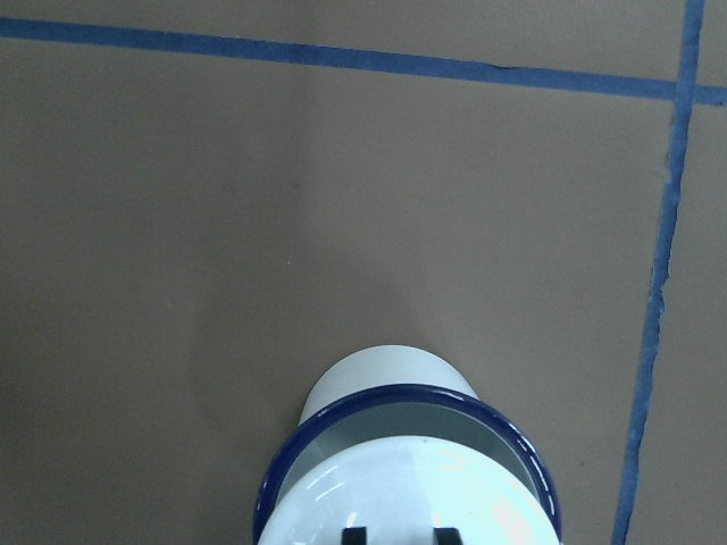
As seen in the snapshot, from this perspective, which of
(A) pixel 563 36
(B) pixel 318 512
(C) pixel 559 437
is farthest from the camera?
(C) pixel 559 437

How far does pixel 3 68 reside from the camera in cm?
26.6

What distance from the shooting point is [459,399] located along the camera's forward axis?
188 millimetres

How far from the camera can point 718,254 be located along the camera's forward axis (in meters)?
0.278

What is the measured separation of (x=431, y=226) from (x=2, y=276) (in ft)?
0.739

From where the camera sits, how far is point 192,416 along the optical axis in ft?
0.925

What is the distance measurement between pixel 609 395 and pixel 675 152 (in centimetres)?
13.2

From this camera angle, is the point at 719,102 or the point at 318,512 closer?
the point at 318,512

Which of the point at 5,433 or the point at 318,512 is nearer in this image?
the point at 318,512

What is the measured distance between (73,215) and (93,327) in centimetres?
5.9

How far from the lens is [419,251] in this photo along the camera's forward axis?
27.6 cm

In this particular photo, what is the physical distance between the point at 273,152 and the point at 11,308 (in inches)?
6.30

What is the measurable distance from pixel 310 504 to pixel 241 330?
14.3 cm

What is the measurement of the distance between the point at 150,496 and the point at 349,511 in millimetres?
187

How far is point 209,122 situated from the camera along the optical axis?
26.9cm

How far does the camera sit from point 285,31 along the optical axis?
265 millimetres

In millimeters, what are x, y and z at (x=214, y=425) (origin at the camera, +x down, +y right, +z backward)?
(81, -80, -282)

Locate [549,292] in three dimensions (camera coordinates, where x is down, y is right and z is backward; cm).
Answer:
(0.9, 9.8, -27.9)

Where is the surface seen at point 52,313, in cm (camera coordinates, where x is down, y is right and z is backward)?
(2.1, -16.3, -27.6)

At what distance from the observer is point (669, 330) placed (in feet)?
0.923

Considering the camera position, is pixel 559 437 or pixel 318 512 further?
pixel 559 437

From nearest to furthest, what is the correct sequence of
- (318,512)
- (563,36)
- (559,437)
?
1. (318,512)
2. (563,36)
3. (559,437)

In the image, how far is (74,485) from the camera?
283mm
